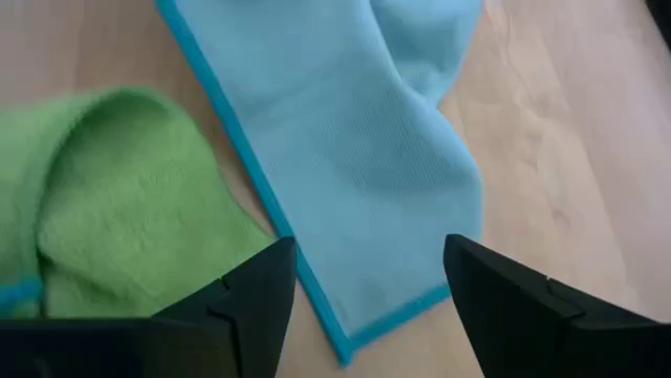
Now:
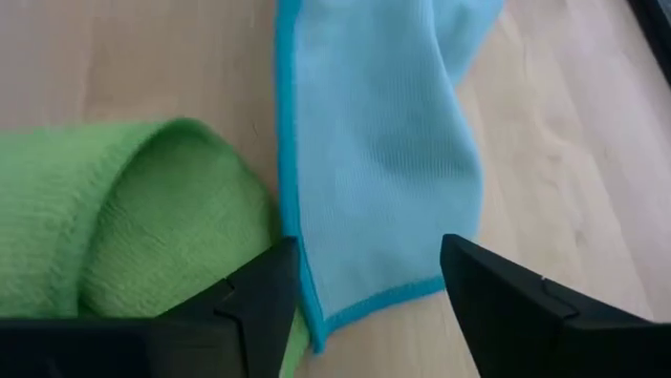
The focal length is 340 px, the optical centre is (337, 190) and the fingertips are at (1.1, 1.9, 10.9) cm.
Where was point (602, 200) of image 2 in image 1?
[586, 178]
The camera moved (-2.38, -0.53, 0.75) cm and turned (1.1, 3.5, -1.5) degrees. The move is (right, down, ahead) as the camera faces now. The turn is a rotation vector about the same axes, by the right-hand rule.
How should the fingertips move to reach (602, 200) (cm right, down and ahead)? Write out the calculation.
Match in image 1: (586, 178)
Lens distortion: small
Without the rotation = (586, 178) rotated by (-1.1, -3.5, 1.5) degrees = (555, 191)
Parallax in x = 555 − 602 = -47 px
Pixels from centre = 555 − 337 = 218 px
Depth = (focal length × move right − pixels from centre × move ahead) ÷ parallax = (340 × (-2.38) − 218 × 0.75) ÷ (-47) = (-809.2 − 163.5) ÷ (-47) = -972.7 ÷ (-47) = 20.7 cm
Right of the camera ≈ 16.3 cm
Down from the camera ≈ 0.6 cm
Offset = (right, down, depth) − fingertips = (16.3, 0.6, 20.7) − (1.1, 1.9, 10.9) = (15.2, -1.3, 9.8) cm
Would closing now pinch that exact spot? no
